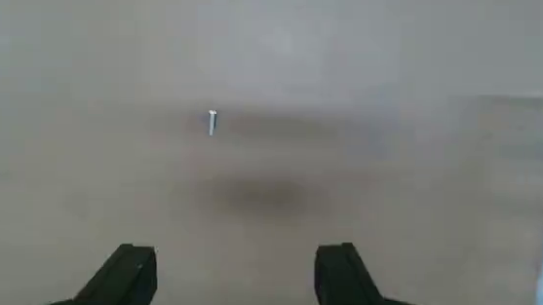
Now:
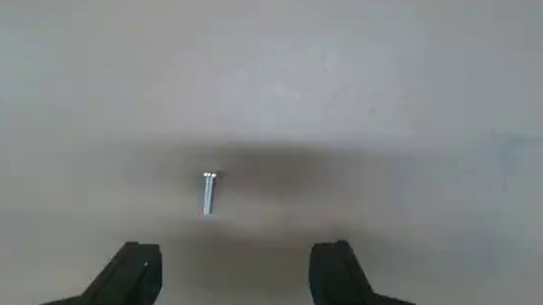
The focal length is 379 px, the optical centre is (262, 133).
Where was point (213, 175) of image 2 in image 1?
[214, 113]
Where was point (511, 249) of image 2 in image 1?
[387, 155]
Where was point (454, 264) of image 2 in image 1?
[355, 164]
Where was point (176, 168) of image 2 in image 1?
[193, 109]
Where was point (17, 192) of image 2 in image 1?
[96, 125]
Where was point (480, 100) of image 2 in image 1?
[371, 68]
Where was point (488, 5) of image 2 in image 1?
[378, 11]
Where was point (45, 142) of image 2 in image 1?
[112, 95]
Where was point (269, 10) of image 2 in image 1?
[247, 13]
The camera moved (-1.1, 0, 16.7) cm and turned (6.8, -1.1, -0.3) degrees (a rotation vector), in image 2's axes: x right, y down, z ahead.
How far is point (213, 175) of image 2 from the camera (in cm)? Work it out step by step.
In image 1: (214, 113)
Lens distortion: small
With the camera's turn undone = (214, 113) rotated by (-6.8, 1.1, 0.3) degrees = (221, 158)
Shift in y = 158 − 175 = -17 px
Pixels from centre = 158 − 133 = 25 px
Depth = (focal length × move down − pixels from centre × move ahead) ÷ shift = (379 × 0 − 25 × 16.7) ÷ (-17) = (0 − 417.5) ÷ (-17) = -417.5 ÷ (-17) = 24.6 cm
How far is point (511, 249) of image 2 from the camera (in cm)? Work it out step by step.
In image 1: (387, 155)
Lens distortion: small
With the camera's turn undone = (387, 155) rotated by (-6.8, 1.1, 0.3) degrees = (397, 202)
Shift in x = 397 − 511 = -114 px
Pixels from centre = 397 − 262 = 135 px
Depth = (focal length × move right − pixels from centre × move ahead) ÷ shift = (379 × (-1.1) − 135 × 16.7) ÷ (-114) = (-416.9 − 2254.5) ÷ (-114) = -2671.4 ÷ (-114) = 23.4 cm
